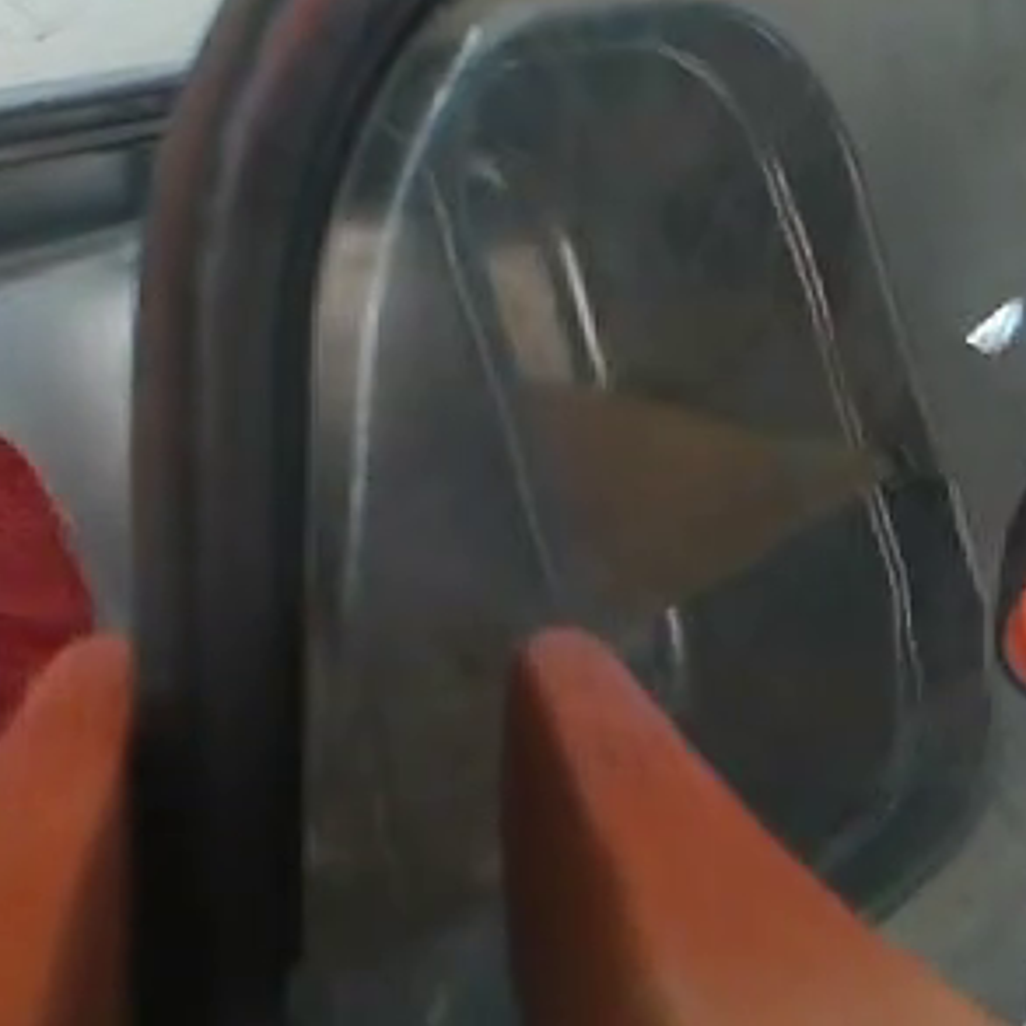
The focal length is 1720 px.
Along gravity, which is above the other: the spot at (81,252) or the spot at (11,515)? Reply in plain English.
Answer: The spot at (11,515) is higher.
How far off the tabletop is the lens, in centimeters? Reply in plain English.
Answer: It's 22.6 cm up.
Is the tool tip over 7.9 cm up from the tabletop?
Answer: yes
